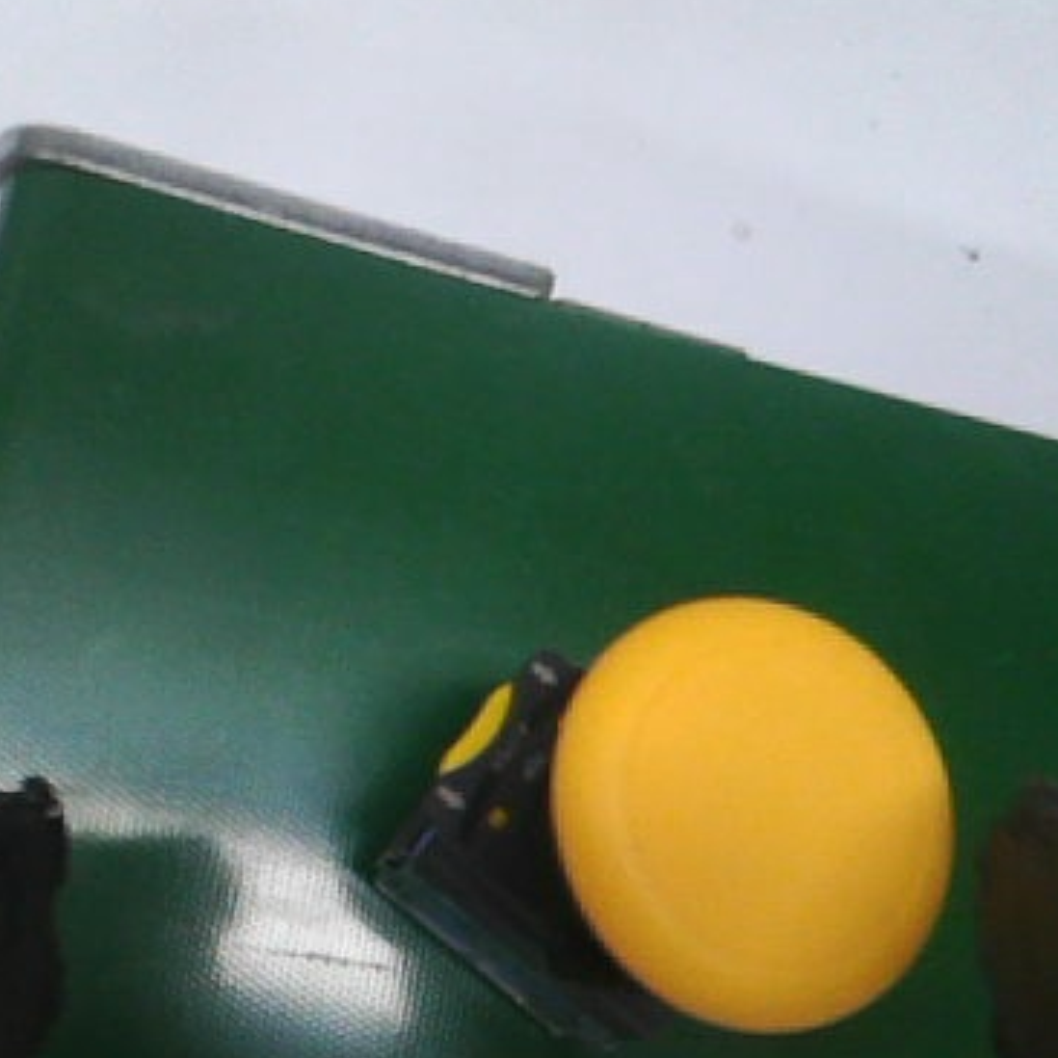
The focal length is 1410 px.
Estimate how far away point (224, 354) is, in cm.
19.8
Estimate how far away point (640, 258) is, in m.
0.295
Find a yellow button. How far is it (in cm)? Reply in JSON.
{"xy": [750, 770], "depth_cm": 12.6}
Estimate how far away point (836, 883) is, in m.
0.125
